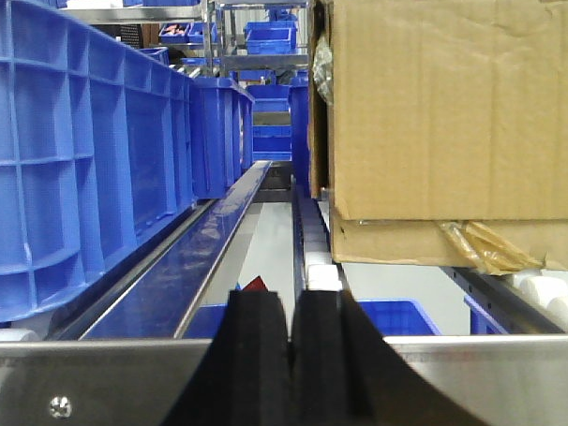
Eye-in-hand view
How far off is pixel (379, 131) from whoever took this picture?
=> around 331 mm
what's the real distance pixel (550, 141) to pixel (533, 270)
=> around 94 mm
From this vantage point, how far off is the corrugated cardboard box at (447, 119)?
=> around 324 mm
At what distance from the camera does pixel (550, 141) appear?
=> around 318 mm
Tell me the distance between the camera and pixel (272, 314).
=> around 102 mm
Determine whether pixel (375, 121) is positioned farther from the camera than pixel (215, 83). (Y/N)
=> N
How far into the scene is pixel (533, 299), counting from the camera?
=> around 321 mm
Does pixel (533, 270) sit beyond the 500 mm mark from the camera? (Y/N)
=> N
